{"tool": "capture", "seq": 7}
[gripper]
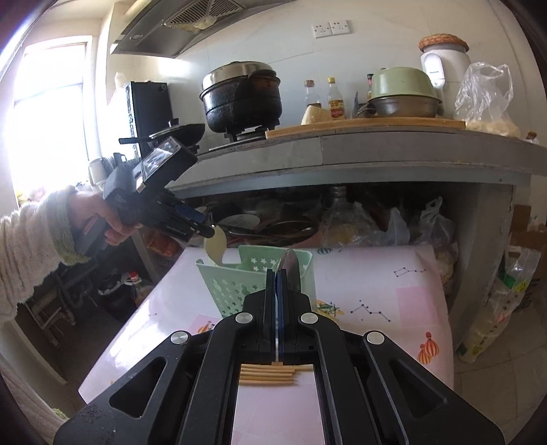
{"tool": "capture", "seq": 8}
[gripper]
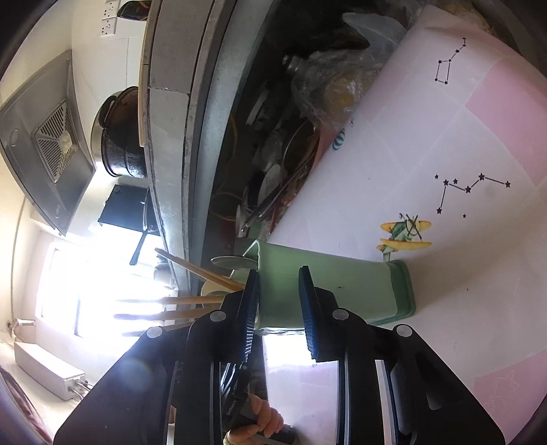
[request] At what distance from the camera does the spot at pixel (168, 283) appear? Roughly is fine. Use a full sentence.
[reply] Looking through the camera, the spot at pixel (168, 283) is about 1.44 metres away.
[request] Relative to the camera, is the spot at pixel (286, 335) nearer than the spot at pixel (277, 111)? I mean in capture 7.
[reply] Yes
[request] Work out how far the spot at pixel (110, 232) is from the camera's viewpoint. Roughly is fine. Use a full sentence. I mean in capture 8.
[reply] The spot at pixel (110, 232) is at a depth of 1.16 metres.
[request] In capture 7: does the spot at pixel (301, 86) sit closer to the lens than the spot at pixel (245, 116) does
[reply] No
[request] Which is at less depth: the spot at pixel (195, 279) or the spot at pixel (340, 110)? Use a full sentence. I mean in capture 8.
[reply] When the spot at pixel (195, 279) and the spot at pixel (340, 110) are compared by distance to the camera, the closer is the spot at pixel (340, 110).
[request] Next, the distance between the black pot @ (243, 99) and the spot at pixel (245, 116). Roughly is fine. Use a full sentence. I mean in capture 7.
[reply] The 3D distance between the black pot @ (243, 99) and the spot at pixel (245, 116) comes to 0.06 metres.
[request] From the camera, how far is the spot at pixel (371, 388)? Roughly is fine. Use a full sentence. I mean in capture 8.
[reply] The spot at pixel (371, 388) is at a depth of 0.04 metres.
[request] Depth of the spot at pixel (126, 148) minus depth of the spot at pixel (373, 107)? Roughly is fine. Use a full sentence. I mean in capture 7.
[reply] From the camera, the spot at pixel (126, 148) is more distant than the spot at pixel (373, 107) by 0.98 metres.
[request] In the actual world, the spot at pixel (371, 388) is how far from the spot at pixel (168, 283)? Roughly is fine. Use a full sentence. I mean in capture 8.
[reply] A string stretched from the spot at pixel (371, 388) to the spot at pixel (168, 283) would measure 1.71 metres.
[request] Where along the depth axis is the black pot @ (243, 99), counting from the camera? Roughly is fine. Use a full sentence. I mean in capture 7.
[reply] Measured from the camera, the black pot @ (243, 99) is 0.54 metres away.
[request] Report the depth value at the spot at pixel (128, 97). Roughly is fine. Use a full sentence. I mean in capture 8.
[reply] The camera's distance to the spot at pixel (128, 97) comes out to 0.37 metres.
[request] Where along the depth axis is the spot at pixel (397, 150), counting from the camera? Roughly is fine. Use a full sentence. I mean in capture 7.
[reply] From where the picture was taken, the spot at pixel (397, 150) is about 0.32 metres away.
